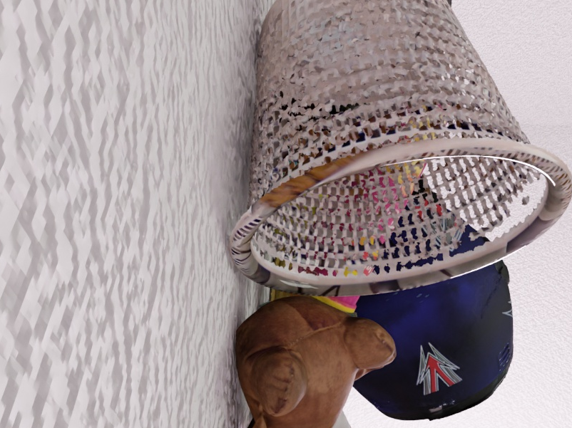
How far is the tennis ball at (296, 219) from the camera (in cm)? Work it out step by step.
Edge pixels: (267, 223), (335, 223)
Actual size ≈ 6.8 cm
Size in the image = 335 − 267 = 68 px
Focal length ≈ 650 px
Distance from the camera = focal length × actual size / size in the image = 650 × 6.8 / 68 = 65.0 cm
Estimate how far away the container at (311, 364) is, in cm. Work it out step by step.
Edge pixels: (303, 296), (304, 427)
Actual size ≈ 12.8 cm
Size in the image = √((304 − 303)² + (427 − 296)²) = 131 px
Distance from the camera = focal length × actual size / size in the image = 650 × 12.8 / 131 = 63.5 cm
